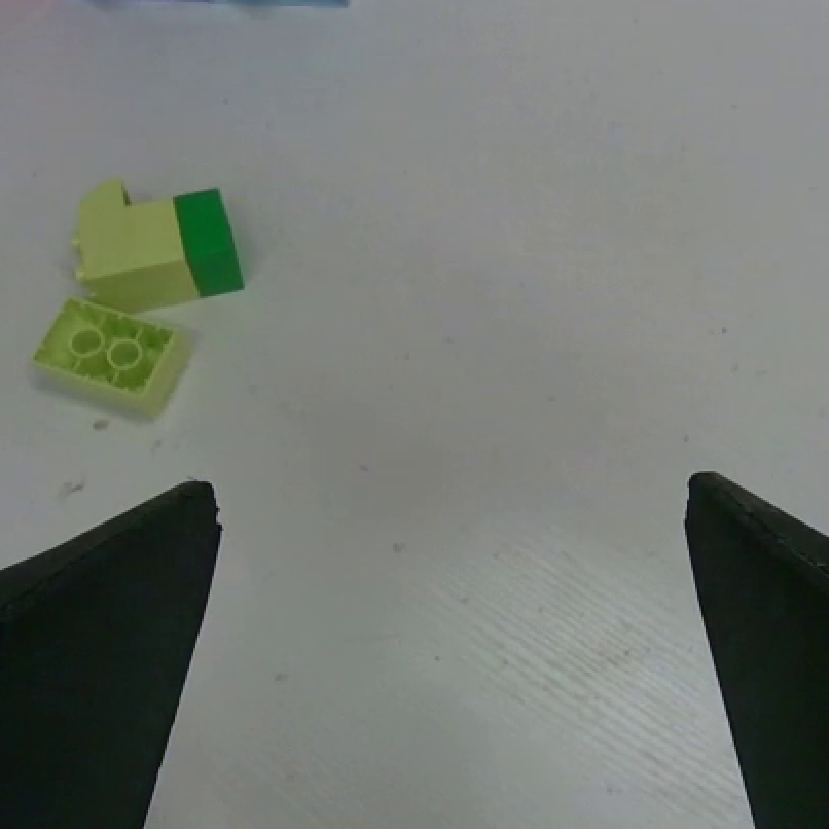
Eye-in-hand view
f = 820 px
Operator: Is there more horizontal room between the dark green brick at (x=202, y=219) and the right edge of the photo than between it and the left edge?
Robot: Yes.
Operator: If the camera turned toward the lime brick at (x=116, y=358) and badly overshot, from which edge of the view would the lime brick at (x=116, y=358) leave, right or left?
Robot: Right.
Operator: Is the pixel column number of the lime brick at (x=116, y=358) lower than that of the image's centre column?
Robot: Yes.
